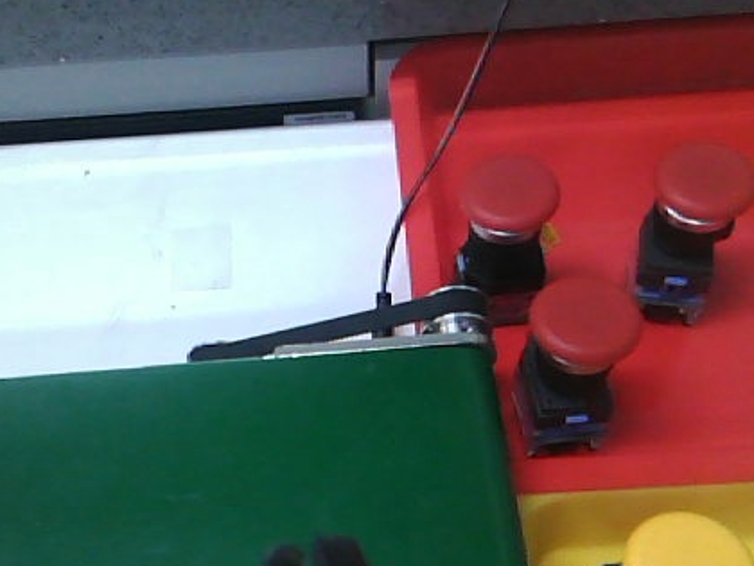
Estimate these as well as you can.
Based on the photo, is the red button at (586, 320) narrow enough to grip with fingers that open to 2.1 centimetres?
No
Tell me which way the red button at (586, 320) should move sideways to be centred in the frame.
left
